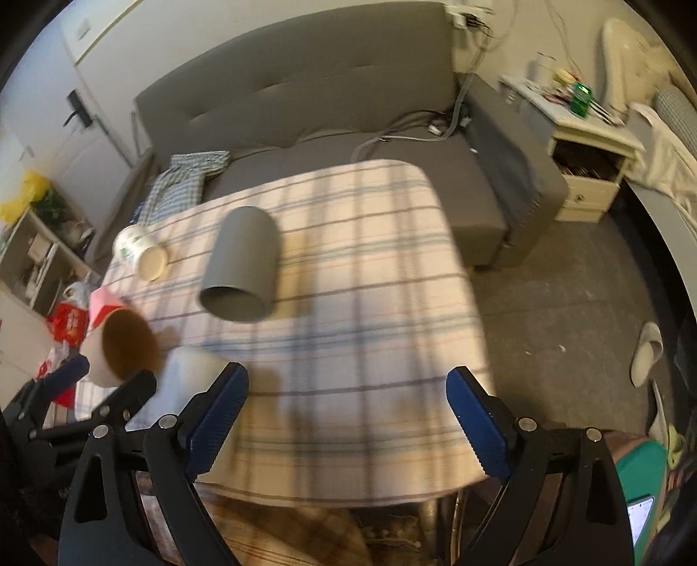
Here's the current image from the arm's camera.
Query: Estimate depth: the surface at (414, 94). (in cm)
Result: That's 64 cm.
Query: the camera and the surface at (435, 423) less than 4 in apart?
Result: Nope
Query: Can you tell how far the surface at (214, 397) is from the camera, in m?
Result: Depth: 0.08 m.
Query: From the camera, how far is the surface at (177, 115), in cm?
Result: That's 67 cm.
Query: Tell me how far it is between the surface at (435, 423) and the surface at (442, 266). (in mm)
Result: My estimate is 144 mm.
